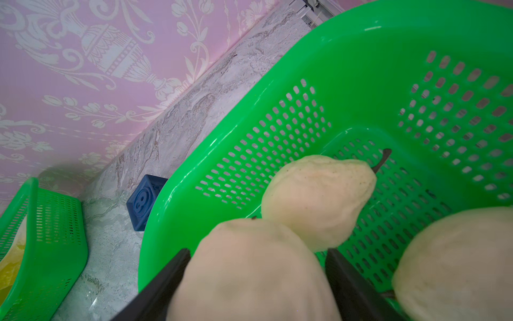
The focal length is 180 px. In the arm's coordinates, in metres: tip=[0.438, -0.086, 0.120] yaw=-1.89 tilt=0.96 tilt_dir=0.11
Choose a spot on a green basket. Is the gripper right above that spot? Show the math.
Green basket: at (56, 249)
Where the gripper would land: (257, 260)
Gap right in the picture ≈ -0.448 m
Gap up in the picture ≈ -0.018 m, after correcting for the viewing angle (in raw pixels, the point is above the landing spot)
Picture right, in the arm's axes = (cos(yaw), sin(yaw)) = (cos(-1.89), sin(-1.89)) = (-0.314, -0.949)
Picture up, in the arm's axes = (-sin(yaw), cos(yaw)) = (0.949, -0.314)
Move = gap right × picture right + gap up × picture up = -0.448 × (-0.314, -0.949) + (-0.018) × (0.949, -0.314) = (0.124, 0.431) m
New position = tip + move = (0.438, -0.086) + (0.124, 0.431) = (0.562, 0.345) m
Length of the move = √(0.124² + 0.431²) = 0.448 m
Lined up (within 0.02 m)? 0.448 ≥ 0.02, so no
